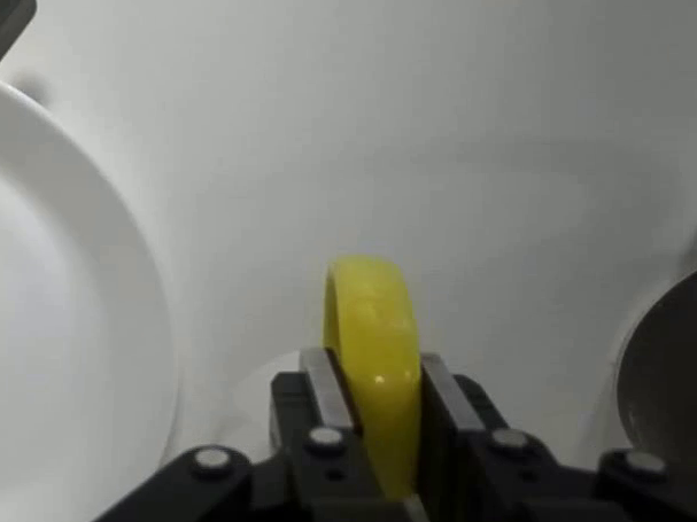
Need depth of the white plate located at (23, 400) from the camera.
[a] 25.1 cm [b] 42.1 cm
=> [a]
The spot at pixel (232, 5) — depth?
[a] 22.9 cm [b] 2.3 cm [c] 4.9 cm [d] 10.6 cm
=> [a]
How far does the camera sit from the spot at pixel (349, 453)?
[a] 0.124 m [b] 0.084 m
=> [a]
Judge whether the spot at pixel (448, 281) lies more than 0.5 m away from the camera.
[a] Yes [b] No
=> [b]
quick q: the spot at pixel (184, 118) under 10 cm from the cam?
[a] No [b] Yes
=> [a]
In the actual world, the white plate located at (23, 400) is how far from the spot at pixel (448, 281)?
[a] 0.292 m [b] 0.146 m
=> [b]
